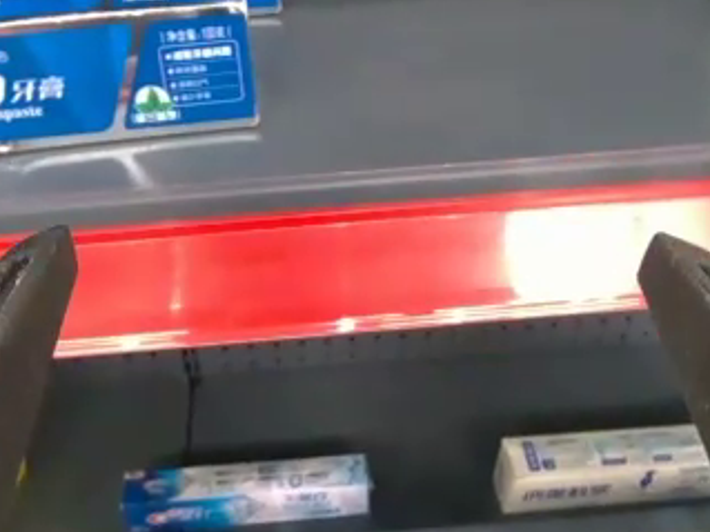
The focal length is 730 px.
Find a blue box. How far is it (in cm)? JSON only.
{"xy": [208, 497], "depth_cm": 61.1}
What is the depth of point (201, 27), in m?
0.238
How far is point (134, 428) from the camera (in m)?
0.702
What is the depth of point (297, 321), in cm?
23.5
